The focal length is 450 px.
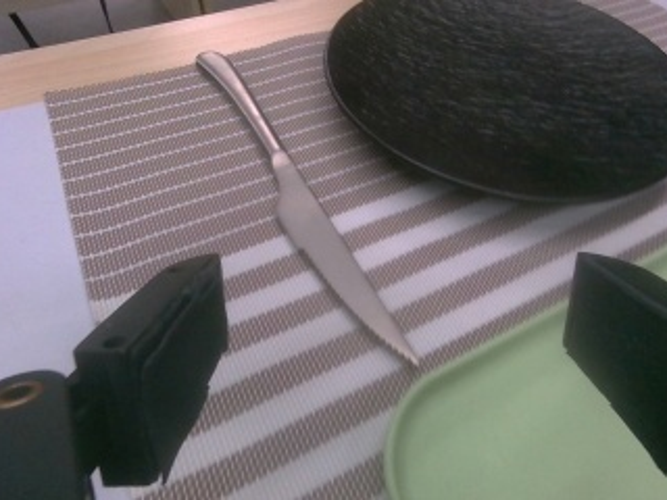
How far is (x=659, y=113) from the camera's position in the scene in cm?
23.7

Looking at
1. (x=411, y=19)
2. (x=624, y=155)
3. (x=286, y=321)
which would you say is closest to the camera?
(x=286, y=321)

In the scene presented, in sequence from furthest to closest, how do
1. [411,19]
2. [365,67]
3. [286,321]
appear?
[411,19], [365,67], [286,321]

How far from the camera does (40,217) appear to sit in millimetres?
208

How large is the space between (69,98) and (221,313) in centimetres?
23.2

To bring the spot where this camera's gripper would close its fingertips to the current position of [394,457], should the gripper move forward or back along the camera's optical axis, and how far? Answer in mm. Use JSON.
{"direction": "forward", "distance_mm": 32}

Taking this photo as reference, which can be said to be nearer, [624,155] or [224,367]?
[224,367]

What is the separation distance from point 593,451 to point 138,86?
28.7 centimetres

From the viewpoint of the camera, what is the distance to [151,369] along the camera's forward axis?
0.067 meters

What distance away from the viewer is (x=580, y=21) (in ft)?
0.945

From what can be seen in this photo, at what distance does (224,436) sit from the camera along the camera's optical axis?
15.4 cm

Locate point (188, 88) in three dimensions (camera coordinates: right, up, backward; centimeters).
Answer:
(-8.5, 9.6, -26.9)

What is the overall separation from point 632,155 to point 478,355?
144 millimetres

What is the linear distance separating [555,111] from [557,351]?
144 millimetres

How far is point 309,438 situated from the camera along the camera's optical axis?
0.155 meters

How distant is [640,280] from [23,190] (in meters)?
0.248

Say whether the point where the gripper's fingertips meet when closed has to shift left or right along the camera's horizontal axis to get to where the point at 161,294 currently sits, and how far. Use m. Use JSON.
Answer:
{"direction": "left", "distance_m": 0.045}

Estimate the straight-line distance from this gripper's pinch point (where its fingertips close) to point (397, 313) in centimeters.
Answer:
7.6

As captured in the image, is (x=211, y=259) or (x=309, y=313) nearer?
(x=211, y=259)

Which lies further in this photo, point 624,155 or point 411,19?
point 411,19

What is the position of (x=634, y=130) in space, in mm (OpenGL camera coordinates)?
(161, 64, -234)

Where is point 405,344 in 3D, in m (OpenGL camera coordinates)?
(0.028, -0.037, -0.173)

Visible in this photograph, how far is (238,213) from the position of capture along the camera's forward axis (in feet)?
0.701

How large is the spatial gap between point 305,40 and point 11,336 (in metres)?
0.238

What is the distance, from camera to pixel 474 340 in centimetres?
17.8

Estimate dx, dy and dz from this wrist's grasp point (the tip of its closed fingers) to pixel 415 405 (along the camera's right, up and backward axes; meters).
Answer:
(0.013, -0.047, -0.042)

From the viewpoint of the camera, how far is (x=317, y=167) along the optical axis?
0.233m
